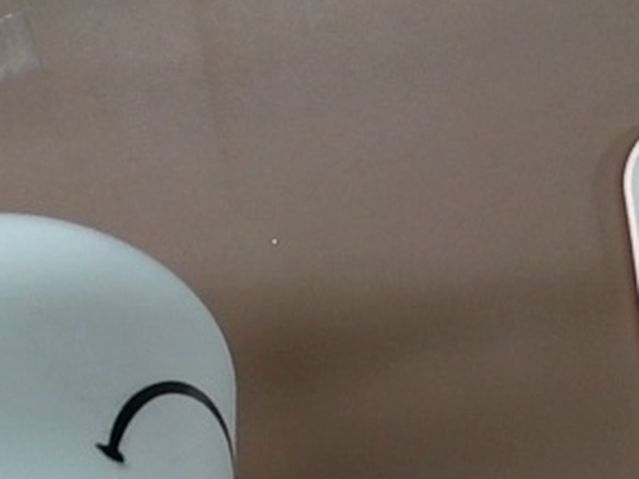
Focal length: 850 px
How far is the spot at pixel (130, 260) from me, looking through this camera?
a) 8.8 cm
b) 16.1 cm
b
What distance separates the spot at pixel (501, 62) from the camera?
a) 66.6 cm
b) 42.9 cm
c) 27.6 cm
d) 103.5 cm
b
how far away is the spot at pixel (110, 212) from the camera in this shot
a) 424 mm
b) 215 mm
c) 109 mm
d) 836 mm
a
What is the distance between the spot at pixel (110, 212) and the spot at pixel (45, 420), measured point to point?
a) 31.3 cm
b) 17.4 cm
a
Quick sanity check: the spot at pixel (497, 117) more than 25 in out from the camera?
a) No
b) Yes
a
